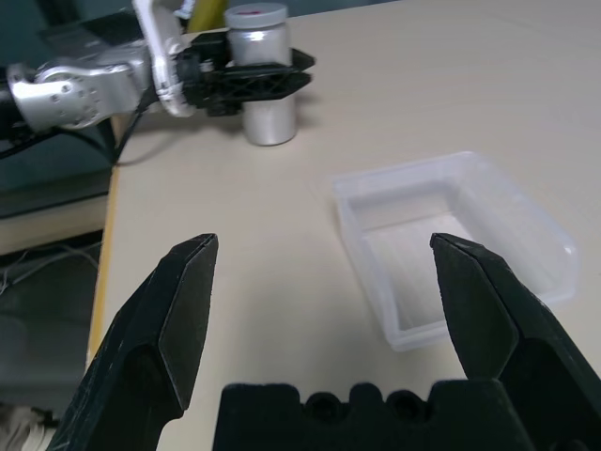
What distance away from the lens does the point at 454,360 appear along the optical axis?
18.9cm

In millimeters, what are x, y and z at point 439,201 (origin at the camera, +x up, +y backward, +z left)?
(16, -267, -108)

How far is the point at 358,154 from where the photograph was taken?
339mm

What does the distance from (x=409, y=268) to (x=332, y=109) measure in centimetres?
23.8

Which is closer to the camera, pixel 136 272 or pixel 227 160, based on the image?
pixel 136 272

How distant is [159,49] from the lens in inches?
12.23

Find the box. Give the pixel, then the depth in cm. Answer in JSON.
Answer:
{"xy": [409, 258], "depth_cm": 23.7}

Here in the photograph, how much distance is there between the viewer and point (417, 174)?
26.1 cm

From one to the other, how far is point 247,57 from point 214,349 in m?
0.239

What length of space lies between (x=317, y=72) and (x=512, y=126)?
255mm

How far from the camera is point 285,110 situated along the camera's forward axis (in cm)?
35.1

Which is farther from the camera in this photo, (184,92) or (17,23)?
(17,23)

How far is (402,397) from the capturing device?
60mm

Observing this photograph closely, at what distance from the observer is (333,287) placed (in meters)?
0.231

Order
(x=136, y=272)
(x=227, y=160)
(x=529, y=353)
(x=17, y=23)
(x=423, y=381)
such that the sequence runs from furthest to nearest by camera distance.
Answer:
1. (x=17, y=23)
2. (x=227, y=160)
3. (x=136, y=272)
4. (x=423, y=381)
5. (x=529, y=353)

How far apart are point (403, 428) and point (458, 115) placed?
38.4 centimetres

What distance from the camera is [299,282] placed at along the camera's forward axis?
9.30 inches

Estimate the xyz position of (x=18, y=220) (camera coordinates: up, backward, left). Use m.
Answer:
(0.012, -1.487, 1.105)
